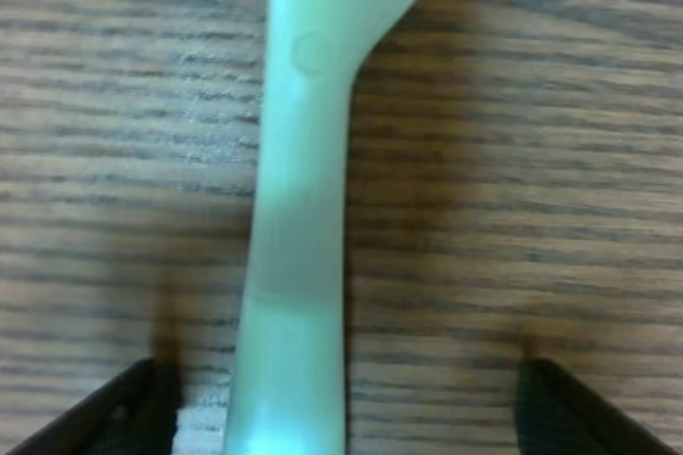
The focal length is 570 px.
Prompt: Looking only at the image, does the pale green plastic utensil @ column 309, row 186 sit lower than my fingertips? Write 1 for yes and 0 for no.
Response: 0

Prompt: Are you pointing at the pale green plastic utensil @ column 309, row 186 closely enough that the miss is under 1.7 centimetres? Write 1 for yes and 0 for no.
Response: 0

